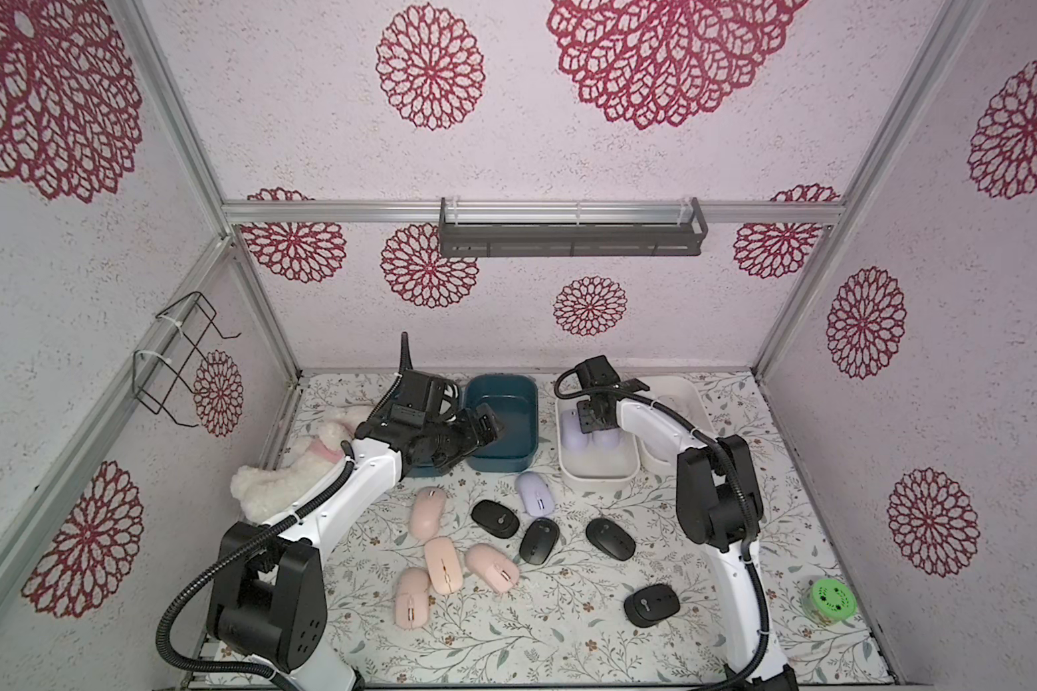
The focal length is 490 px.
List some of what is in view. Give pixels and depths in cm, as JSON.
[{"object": "white plush dog toy", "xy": [246, 483], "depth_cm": 95.3}, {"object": "green round toy", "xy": [830, 600], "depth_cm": 83.0}]
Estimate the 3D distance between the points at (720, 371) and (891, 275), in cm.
42.2
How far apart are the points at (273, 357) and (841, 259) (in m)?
1.270
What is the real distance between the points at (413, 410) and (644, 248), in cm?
53.9
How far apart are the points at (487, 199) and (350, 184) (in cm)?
25.5
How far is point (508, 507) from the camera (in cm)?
98.6
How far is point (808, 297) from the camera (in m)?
1.081
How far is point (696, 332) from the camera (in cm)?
120.7
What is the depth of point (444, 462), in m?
0.803
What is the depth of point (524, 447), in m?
1.054
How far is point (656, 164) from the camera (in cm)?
89.9
